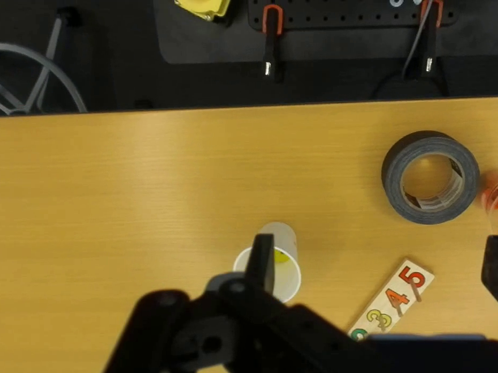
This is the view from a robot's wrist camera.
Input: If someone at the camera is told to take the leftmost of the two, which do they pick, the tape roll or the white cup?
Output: the white cup
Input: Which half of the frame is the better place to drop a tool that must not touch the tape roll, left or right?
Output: left
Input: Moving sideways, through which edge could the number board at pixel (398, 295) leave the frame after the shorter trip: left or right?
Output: right
